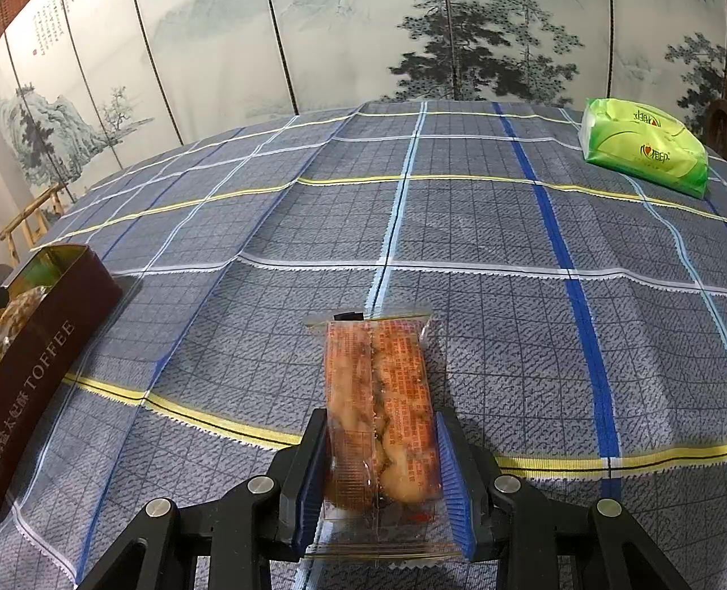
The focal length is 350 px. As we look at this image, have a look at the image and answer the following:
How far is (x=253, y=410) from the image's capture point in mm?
144

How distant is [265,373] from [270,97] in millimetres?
1108

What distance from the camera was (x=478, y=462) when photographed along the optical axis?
81 mm

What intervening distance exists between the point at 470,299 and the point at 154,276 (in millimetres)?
235

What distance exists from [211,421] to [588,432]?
16.3 centimetres

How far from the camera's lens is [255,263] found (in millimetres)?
225

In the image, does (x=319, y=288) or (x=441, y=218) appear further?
(x=441, y=218)

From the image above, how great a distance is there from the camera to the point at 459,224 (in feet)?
0.71

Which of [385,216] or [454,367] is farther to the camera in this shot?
[385,216]

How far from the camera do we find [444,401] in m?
0.13

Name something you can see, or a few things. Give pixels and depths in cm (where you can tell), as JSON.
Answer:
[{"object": "clear-wrapped orange pastry packet", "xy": [380, 392]}, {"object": "green tissue pack", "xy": [643, 145], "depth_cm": 22.0}]

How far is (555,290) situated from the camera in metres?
0.16

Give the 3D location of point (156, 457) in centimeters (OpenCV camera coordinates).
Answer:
(-10.1, 7.4, 13.2)

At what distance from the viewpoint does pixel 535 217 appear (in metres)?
0.21

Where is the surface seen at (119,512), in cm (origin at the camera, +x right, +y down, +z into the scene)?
(-11.9, 9.9, 11.2)

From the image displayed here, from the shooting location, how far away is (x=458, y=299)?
0.561ft

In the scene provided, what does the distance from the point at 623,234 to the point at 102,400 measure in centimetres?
35.6
